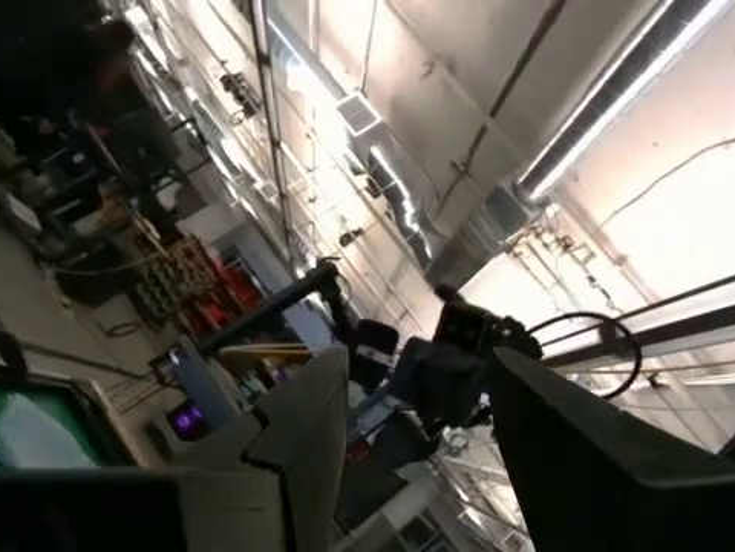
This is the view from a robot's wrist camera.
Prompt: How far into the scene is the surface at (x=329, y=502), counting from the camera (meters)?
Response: That's 0.083 m.

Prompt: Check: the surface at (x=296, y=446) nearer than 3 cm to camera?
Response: No

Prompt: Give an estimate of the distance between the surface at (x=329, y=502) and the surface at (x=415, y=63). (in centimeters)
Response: It's about 298.6 cm.

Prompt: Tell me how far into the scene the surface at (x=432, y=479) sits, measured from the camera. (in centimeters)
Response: Maybe 398.5 cm.

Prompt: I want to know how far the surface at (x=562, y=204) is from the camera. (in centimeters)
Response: Looks like 263.1 cm.

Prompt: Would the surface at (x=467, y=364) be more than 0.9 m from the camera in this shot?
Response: No

